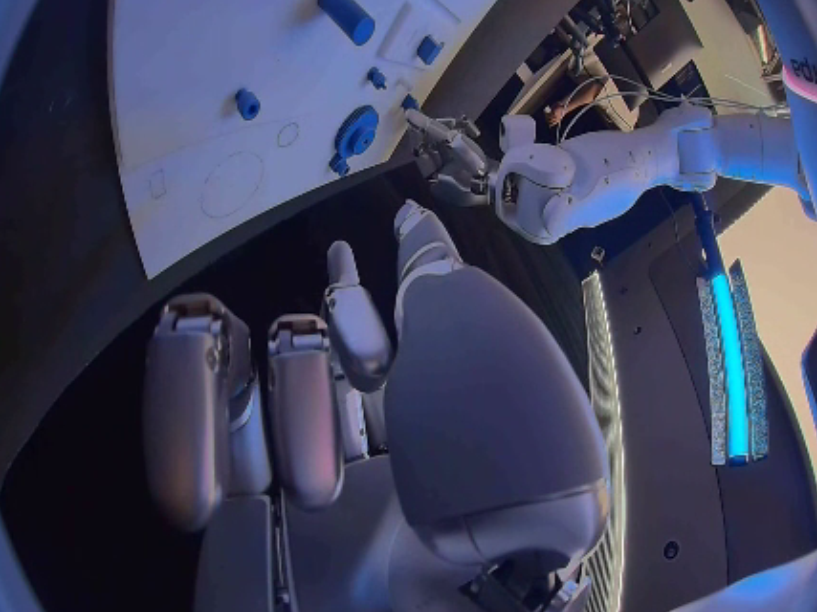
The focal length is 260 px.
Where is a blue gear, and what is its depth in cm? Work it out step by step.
Position in the image: (360, 129)
Edges: (330, 166), (374, 111)
Size in pixels = √((374 - 330)² + (166 - 111)²) = 70 px
Physical size ≈ 7.5 cm
Depth = focal length · physical size / size in pixels = 260 · 7.5 / 70 = 27.9 cm
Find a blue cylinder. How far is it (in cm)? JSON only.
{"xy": [356, 20], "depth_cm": 10.7}
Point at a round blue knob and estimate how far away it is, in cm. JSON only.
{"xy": [247, 106], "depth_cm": 11.5}
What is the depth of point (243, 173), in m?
0.182
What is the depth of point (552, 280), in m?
1.766
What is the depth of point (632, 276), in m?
1.824
